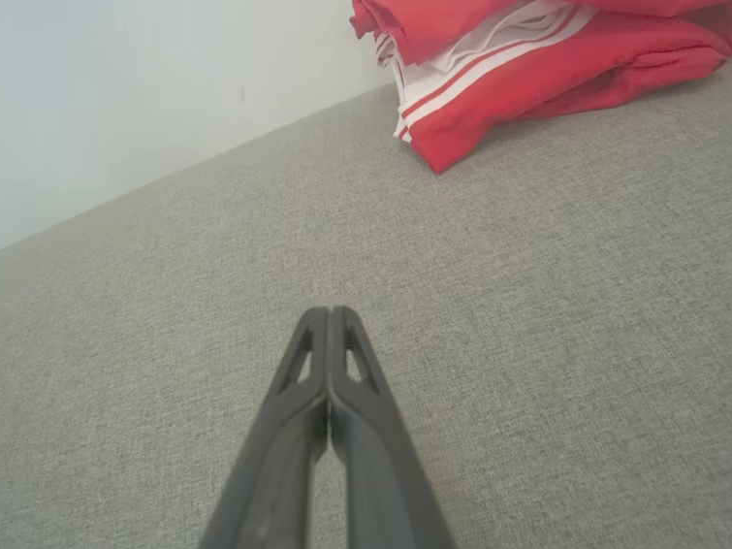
Identify whichever of the garment at <550, 29> and pixel <47, 39> lies farther from the camera. -> Pixel <47, 39>
I need to know: is pixel <286, 238> over 200 millimeters from the camera? -> Yes
distance camera pixel <76, 474> -> 177 millimeters
